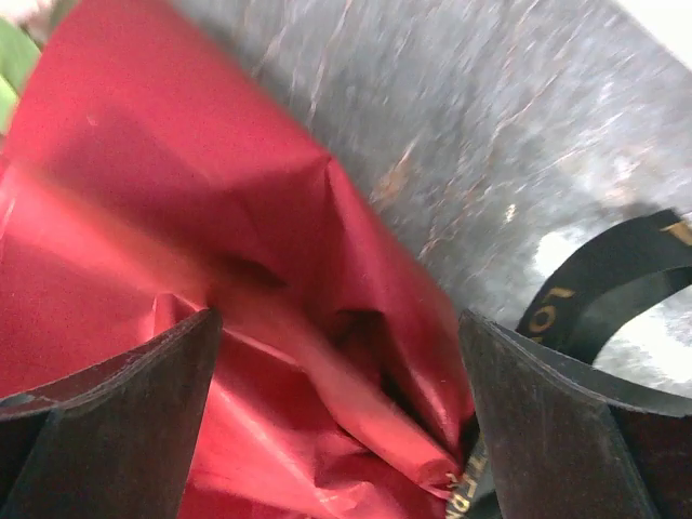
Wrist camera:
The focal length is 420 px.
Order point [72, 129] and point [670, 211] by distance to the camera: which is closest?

Looks like point [72, 129].

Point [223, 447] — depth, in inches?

It's 6.2 in away.

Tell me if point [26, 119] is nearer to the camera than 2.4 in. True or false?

false

